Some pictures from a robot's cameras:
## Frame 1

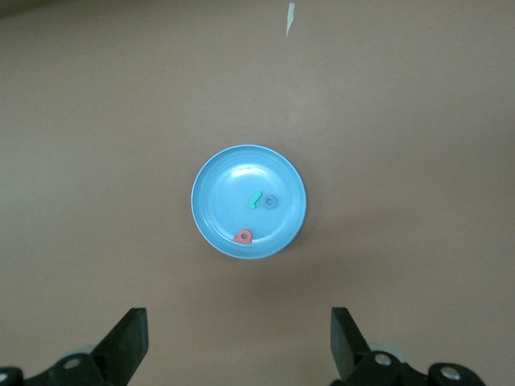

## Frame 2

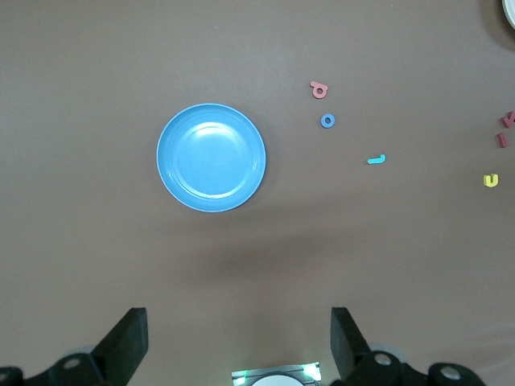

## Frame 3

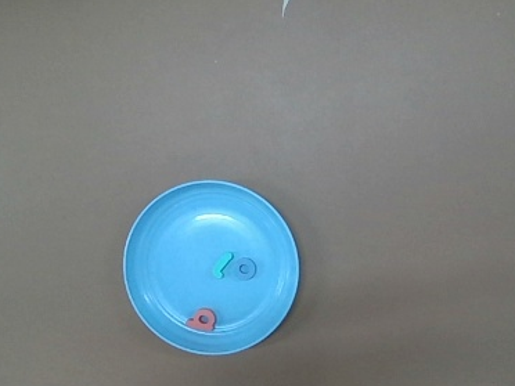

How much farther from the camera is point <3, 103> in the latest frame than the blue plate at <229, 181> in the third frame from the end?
3.5 in.
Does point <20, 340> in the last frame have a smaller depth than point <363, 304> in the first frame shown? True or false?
False.
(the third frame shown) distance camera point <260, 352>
24.2 in.
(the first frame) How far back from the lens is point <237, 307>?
22.8 in.
